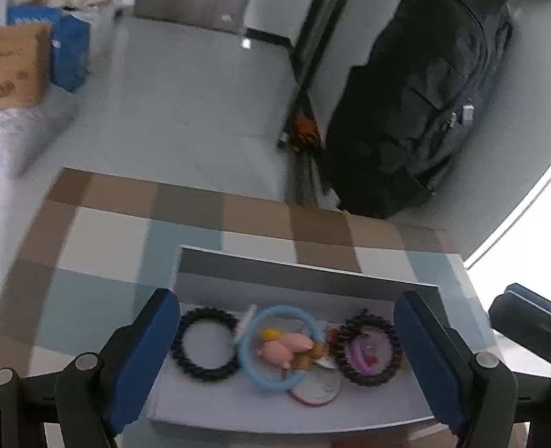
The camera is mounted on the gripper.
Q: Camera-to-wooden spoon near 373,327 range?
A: No wooden spoon in view.
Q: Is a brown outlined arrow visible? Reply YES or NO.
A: NO.
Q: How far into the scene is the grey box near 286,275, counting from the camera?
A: 19.5 centimeters.
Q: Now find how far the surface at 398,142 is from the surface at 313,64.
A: 60.0 centimeters.
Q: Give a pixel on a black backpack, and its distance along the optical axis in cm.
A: 422,102, 40.7 centimeters
